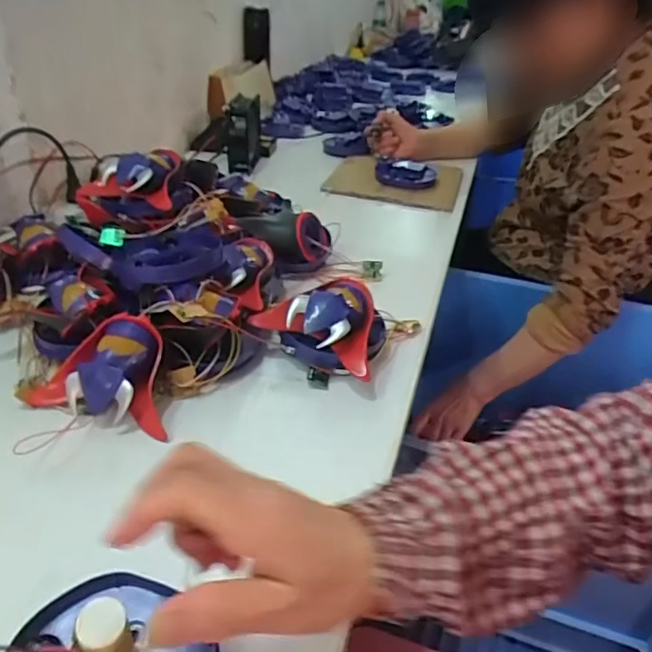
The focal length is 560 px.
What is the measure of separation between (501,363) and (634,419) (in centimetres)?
52.3

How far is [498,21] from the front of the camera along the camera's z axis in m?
1.023

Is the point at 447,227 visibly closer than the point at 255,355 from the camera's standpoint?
No

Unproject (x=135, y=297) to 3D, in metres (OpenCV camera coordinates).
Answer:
(-0.188, -0.028, 0.551)

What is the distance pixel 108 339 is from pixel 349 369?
21.7cm

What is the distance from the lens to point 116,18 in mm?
965

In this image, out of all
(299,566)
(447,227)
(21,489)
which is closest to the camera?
(299,566)

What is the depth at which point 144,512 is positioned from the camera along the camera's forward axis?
0.247 meters

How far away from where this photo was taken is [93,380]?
474mm

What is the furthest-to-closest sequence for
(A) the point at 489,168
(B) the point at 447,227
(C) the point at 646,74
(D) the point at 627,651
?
(A) the point at 489,168 → (B) the point at 447,227 → (C) the point at 646,74 → (D) the point at 627,651

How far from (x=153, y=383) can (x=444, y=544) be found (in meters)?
0.319

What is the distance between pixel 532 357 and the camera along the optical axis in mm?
840

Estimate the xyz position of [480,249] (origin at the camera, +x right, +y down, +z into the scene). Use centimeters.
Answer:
(28.4, -14.0, 102.6)

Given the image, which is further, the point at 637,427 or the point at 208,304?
the point at 208,304

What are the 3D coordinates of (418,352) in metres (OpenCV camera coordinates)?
(0.097, 0.028, 0.583)

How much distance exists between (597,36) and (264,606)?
0.888 m

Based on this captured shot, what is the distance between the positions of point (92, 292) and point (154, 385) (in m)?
0.118

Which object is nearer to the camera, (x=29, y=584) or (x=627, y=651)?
(x=29, y=584)

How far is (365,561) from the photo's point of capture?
260mm

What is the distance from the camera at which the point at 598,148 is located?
2.399ft

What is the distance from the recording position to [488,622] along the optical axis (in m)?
0.301

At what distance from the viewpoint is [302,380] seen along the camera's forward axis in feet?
1.765

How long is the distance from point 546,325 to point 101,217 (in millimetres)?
618
